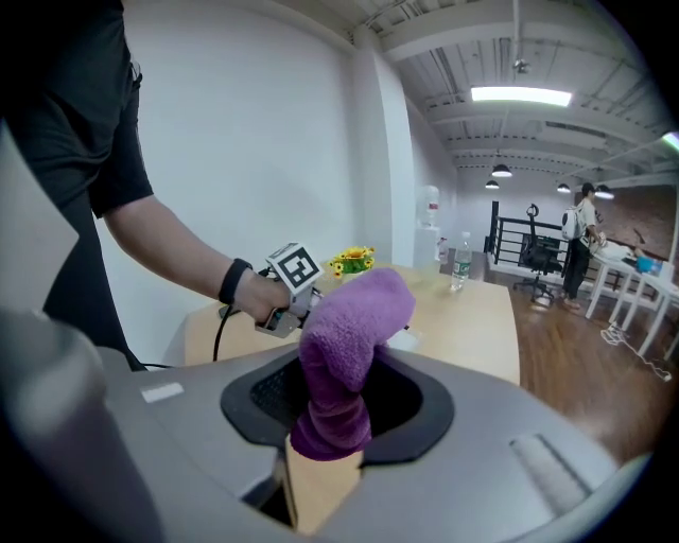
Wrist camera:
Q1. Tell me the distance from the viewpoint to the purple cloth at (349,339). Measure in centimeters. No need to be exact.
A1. Depth: 8 cm.

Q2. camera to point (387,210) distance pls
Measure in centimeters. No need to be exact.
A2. That's 117 cm.

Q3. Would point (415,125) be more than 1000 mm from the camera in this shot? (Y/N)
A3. Y

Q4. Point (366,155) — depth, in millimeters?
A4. It's about 1110 mm away.

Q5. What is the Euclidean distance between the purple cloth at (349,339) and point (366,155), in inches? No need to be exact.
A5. I'd say 55 in.

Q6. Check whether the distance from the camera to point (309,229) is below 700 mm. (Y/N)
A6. N

